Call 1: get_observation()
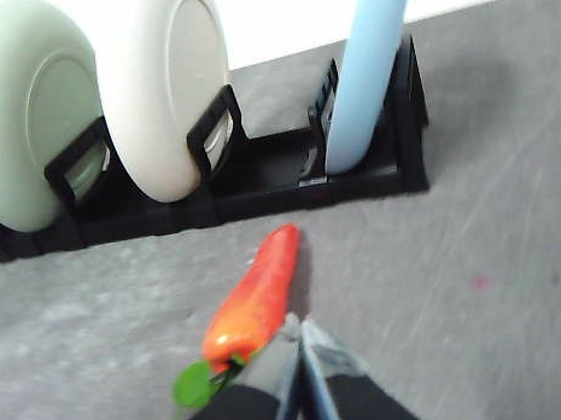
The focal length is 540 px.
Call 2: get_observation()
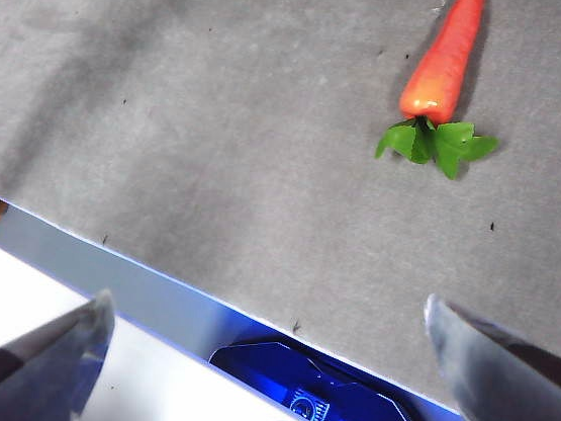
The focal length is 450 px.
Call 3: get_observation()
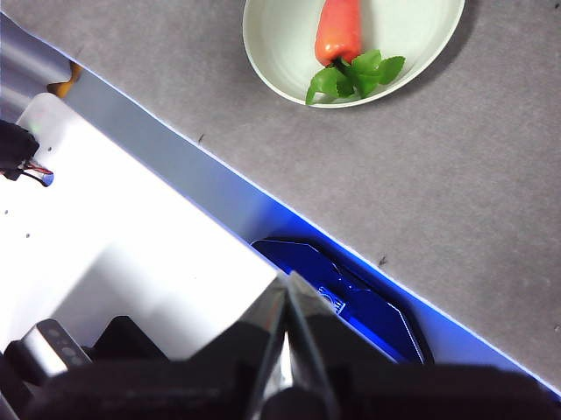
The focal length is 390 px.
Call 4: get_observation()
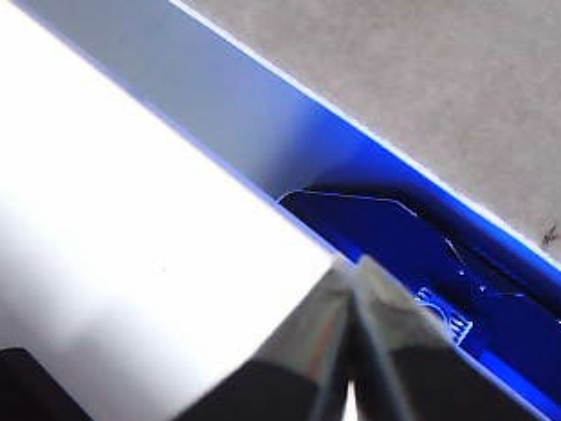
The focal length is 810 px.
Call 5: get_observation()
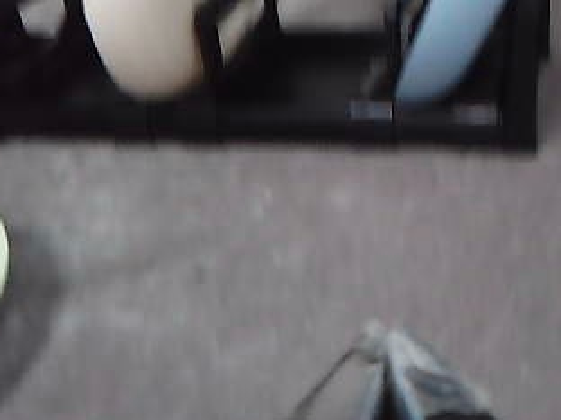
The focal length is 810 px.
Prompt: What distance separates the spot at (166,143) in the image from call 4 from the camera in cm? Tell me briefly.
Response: Roughly 39.6 cm.

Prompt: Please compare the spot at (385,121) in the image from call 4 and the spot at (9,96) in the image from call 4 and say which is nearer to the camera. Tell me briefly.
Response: That would be the spot at (385,121) in the image from call 4.

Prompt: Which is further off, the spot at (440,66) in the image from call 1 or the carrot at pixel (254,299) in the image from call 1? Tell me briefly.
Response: The spot at (440,66) in the image from call 1 is more distant.

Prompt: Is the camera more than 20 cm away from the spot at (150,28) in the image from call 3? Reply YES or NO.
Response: YES

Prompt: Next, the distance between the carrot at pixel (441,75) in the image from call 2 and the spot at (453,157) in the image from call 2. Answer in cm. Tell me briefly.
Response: Just about 6.4 cm.

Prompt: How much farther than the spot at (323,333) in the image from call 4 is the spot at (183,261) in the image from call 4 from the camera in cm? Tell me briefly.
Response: Around 27.8 cm, I think.

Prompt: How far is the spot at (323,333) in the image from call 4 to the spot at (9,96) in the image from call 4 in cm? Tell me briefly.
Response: Best guess: 37.1 cm.

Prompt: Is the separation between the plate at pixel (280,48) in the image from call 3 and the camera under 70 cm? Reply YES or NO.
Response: YES

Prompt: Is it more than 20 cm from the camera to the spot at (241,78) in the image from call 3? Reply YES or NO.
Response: YES

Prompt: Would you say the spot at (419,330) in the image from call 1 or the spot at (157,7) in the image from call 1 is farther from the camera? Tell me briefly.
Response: the spot at (157,7) in the image from call 1

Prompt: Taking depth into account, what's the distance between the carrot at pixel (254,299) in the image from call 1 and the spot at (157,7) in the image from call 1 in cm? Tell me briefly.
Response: It comes to 21.1 cm.

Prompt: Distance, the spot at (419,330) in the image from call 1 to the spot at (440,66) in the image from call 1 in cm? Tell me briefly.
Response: 36.6 cm

